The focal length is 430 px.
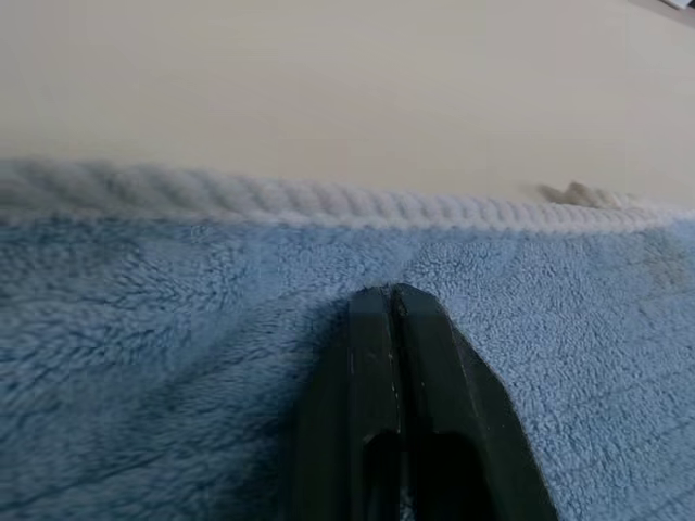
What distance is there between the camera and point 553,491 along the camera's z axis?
8.5cm

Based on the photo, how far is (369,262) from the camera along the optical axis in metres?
0.096

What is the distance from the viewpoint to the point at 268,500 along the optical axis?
0.068 meters

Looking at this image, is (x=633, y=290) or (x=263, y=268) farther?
(x=633, y=290)

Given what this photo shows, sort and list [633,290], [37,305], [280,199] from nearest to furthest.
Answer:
1. [37,305]
2. [280,199]
3. [633,290]

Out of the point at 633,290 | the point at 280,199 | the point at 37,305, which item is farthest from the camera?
the point at 633,290

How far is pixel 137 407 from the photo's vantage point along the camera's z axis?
0.067 metres

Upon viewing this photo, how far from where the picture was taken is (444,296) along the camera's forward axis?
0.101m

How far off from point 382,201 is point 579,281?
64 mm

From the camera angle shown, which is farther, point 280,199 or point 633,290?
point 633,290

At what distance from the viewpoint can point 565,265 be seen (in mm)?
120

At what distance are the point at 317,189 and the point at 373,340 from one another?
3.8cm

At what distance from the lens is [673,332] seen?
0.126 metres

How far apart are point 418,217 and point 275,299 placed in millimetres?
42

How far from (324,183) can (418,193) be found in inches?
1.06

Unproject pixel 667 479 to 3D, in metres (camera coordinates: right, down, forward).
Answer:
(0.076, 0.051, 0.100)

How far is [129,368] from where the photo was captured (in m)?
0.067

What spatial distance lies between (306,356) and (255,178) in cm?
3.7

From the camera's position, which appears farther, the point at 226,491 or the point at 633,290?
the point at 633,290

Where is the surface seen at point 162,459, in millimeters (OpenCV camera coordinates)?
(-29, 31, 66)

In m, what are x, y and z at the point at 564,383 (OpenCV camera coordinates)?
(0.052, 0.029, 0.103)

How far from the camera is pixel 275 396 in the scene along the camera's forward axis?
0.246 feet
